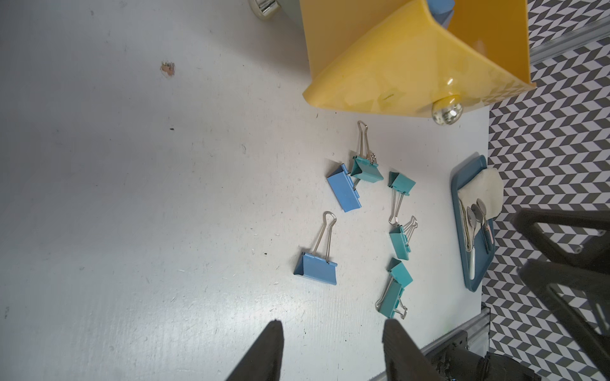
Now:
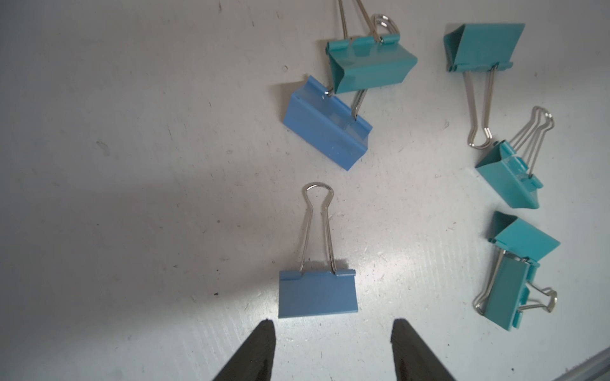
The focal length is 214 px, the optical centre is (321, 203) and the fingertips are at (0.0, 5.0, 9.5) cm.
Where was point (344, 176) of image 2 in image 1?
[341, 214]
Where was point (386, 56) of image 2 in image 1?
[371, 169]
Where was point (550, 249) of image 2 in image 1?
[409, 282]
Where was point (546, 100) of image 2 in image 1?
[416, 215]
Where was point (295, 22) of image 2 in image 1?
[343, 138]
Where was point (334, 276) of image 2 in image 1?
[327, 263]
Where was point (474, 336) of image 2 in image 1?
[372, 324]
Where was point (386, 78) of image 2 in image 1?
[370, 179]
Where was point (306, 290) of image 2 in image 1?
[314, 264]
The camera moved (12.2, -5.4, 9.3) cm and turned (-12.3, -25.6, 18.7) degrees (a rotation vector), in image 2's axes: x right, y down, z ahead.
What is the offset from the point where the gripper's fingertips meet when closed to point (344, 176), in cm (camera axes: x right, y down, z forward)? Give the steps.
Match in image 1: (341, 214)
Lens distortion: small
Corrected for the turn = (341, 214) rotated by (12.3, 25.6, -18.7) degrees = (444, 140)
Parallax in x = 444 - 344 = 100 px
Pixels from centre = 444 - 321 = 123 px
Depth = (focal length * move right - pixels from centre * move ahead) / parallax = (214 * 12.2 - 123 * 9.3) / 100 = (2610.8 - 1143.9) / 100 = 1466.9 / 100 = 14.7 cm
Right of the camera = (x - centre x) * depth / focal length = (344 - 321) * 14.7 / 214 = 1.6 cm
Down from the camera = (y - centre y) * depth / focal length = (176 - 203) * 14.7 / 214 = -1.9 cm
Offset = (right, down, depth) - fingertips = (1.6, -1.9, 14.7) - (0.0, 5.0, 9.5) = (1.6, -6.9, 5.2) cm
Between the fingers? no
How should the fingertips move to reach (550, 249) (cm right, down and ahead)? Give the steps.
Match in image 1: (409, 282)
Lens distortion: small, but non-square pixels can throw off triangulation
Depth by eye ~ 17.0 cm
Right of the camera ~ 18.2 cm
Down from the camera ~ 3.3 cm
Offset = (right, down, depth) - fingertips = (18.2, 3.3, 17.0) - (0.0, 5.0, 9.5) = (18.2, -1.7, 7.5) cm
Between the fingers? no
